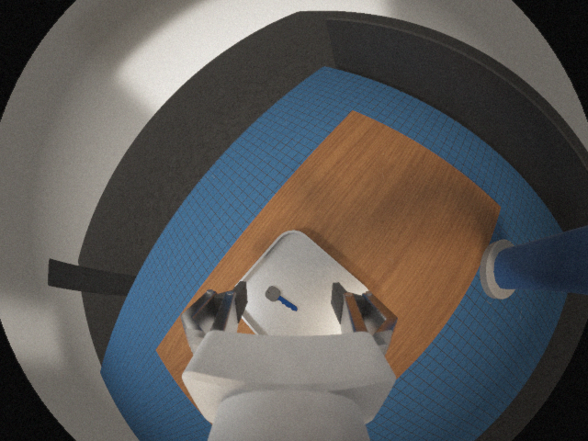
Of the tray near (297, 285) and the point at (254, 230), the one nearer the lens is the tray near (297, 285).
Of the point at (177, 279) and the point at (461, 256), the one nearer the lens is the point at (461, 256).
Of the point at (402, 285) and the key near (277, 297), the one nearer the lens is the point at (402, 285).
